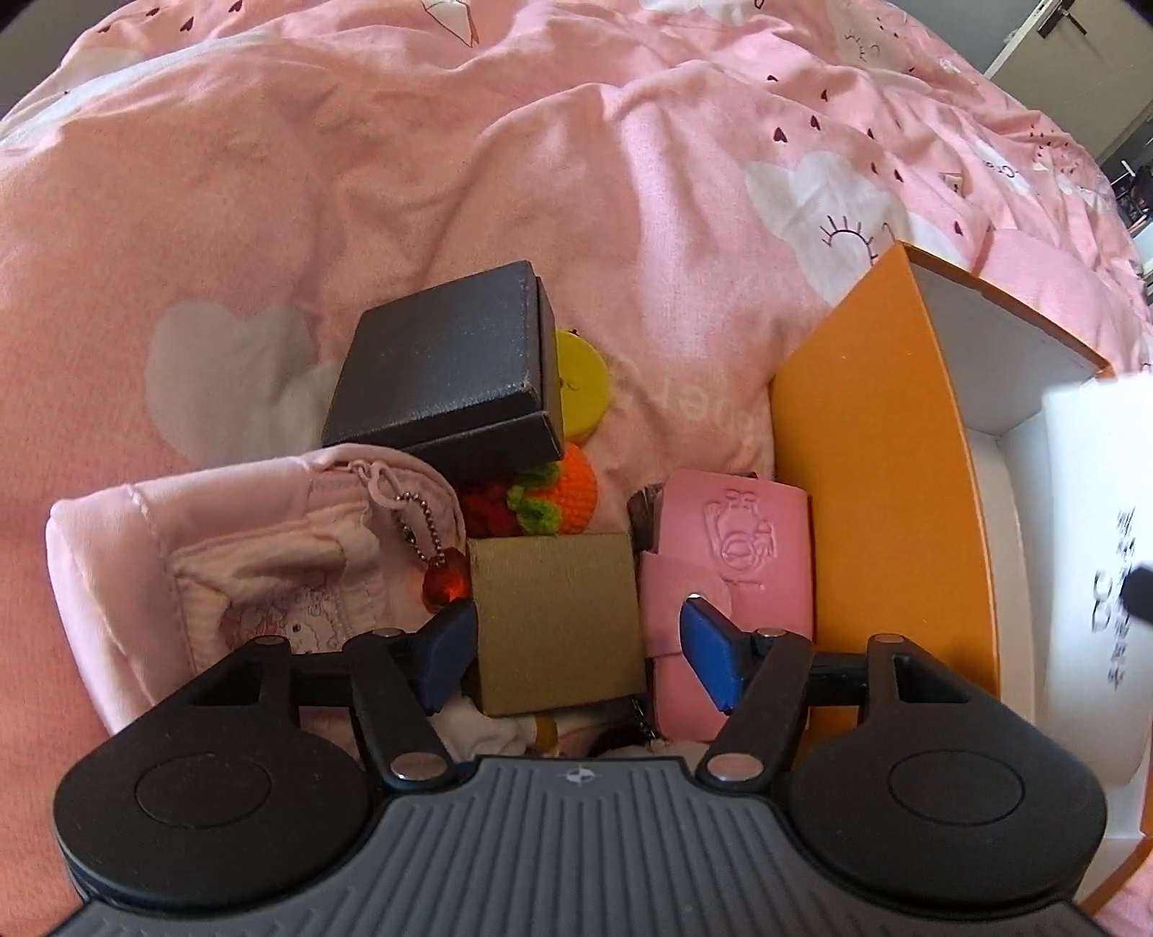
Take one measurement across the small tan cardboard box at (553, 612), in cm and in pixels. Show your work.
Actual size ≈ 5.6 cm
Opposite edges: (549, 536), (559, 709)
Size in pixels = √((559 - 549)² + (709 - 536)²) = 173 px
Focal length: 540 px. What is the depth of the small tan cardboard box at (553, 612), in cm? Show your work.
Depth = focal length · actual size / size in pixels = 540 · 5.6 / 173 = 17.5 cm
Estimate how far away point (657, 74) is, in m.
0.269
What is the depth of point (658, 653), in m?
0.172
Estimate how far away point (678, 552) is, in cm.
18.9
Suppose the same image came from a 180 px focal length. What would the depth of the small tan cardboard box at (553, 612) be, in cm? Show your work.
Depth = focal length · actual size / size in pixels = 180 · 5.6 / 173 = 5.8 cm
